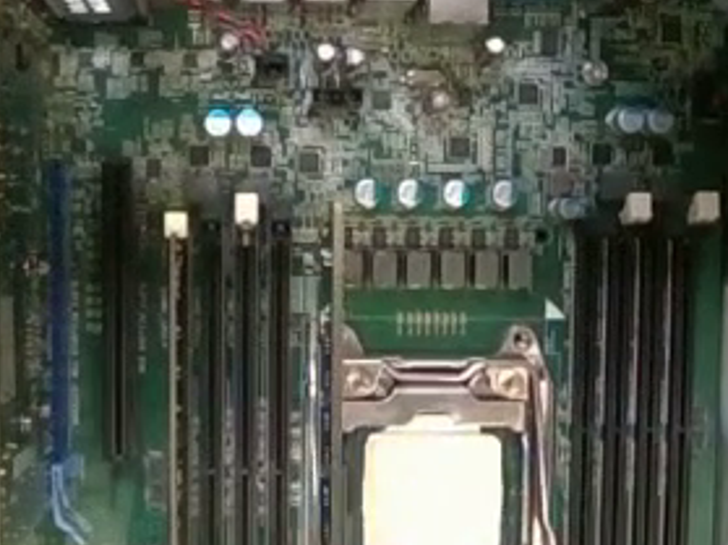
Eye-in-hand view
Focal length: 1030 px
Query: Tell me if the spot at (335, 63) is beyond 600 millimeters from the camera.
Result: No
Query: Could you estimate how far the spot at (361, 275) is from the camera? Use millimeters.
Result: The distance between the lens and the spot at (361, 275) is 314 millimeters.
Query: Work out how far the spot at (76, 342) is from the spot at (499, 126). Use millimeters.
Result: The spot at (76, 342) and the spot at (499, 126) sit about 146 millimeters from each other.
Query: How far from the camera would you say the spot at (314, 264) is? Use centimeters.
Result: In camera coordinates, the spot at (314, 264) has a depth of 31.7 centimeters.
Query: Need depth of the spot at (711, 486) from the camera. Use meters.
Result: The spot at (711, 486) is at a depth of 0.333 meters.
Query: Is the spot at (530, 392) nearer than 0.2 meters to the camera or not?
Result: No
